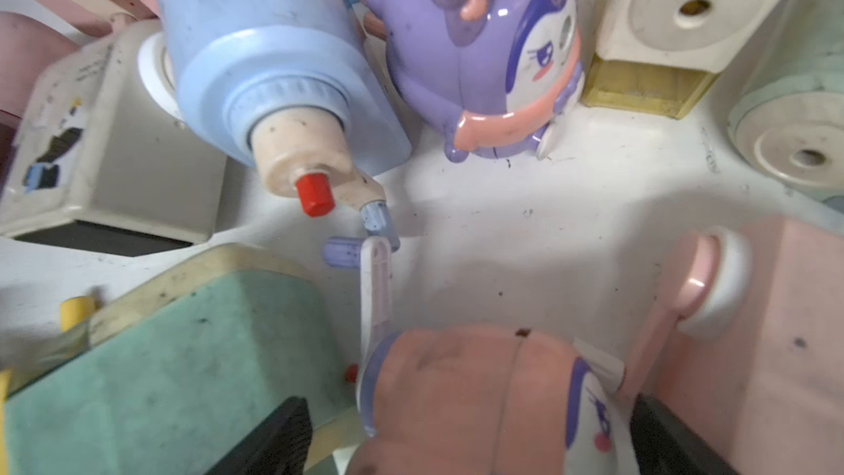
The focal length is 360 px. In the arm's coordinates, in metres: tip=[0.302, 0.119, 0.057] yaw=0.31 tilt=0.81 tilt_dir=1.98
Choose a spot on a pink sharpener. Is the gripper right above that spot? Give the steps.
Pink sharpener: at (821, 366)
Spot straight below the gripper: (473, 416)
Gap right in the picture ≈ 0.084 m
Gap up in the picture ≈ 0.013 m
Picture right, in the arm's axes = (cos(yaw), sin(yaw)) = (cos(0.31), sin(0.31)) = (0.952, 0.305)
Picture up, in the arm's axes = (-sin(yaw), cos(yaw)) = (-0.305, 0.952)
Move = gap right * picture right + gap up * picture up = 0.084 * (0.952, 0.305) + 0.013 * (-0.305, 0.952) = (0.076, 0.038) m
New position = tip + move = (0.302, 0.119) + (0.076, 0.038) = (0.378, 0.157) m
Distance to move = sqrt(0.076^2 + 0.038^2) = 0.085 m
Lined up (within 0.02 m)? 0.085 >= 0.02, so no
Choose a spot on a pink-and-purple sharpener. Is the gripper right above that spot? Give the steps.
Pink-and-purple sharpener: at (461, 393)
Spot straight below the gripper: (473, 416)
Gap right in the picture ≈ -0.002 m
Gap up in the picture ≈ 0.006 m
Picture right, in the arm's axes = (cos(yaw), sin(yaw)) = (cos(0.31), sin(0.31)) = (0.952, 0.305)
Picture up, in the arm's axes = (-sin(yaw), cos(yaw)) = (-0.305, 0.952)
Move = gap right * picture right + gap up * picture up = -0.002 * (0.952, 0.305) + 0.006 * (-0.305, 0.952) = (-0.004, 0.005) m
New position = tip + move = (0.302, 0.119) + (-0.004, 0.005) = (0.298, 0.124) m
Distance to move = sqrt((-0.004)^2 + 0.005^2) = 0.006 m
Lined up (within 0.02 m)? 0.006 < 0.02, so yes
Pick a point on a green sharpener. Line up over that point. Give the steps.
Green sharpener: at (156, 382)
Spot straight below the gripper: (473, 416)
Gap right in the picture ≈ -0.088 m
Gap up in the picture ≈ 0.007 m
Picture right, in the arm's axes = (cos(yaw), sin(yaw)) = (cos(0.31), sin(0.31)) = (0.952, 0.305)
Picture up, in the arm's axes = (-sin(yaw), cos(yaw)) = (-0.305, 0.952)
Move = gap right * picture right + gap up * picture up = -0.088 * (0.952, 0.305) + 0.007 * (-0.305, 0.952) = (-0.086, -0.020) m
New position = tip + move = (0.302, 0.119) + (-0.086, -0.020) = (0.216, 0.099) m
Distance to move = sqrt((-0.086)^2 + (-0.020)^2) = 0.088 m
Already lined up (within 0.02 m)? 0.088 >= 0.02, so no
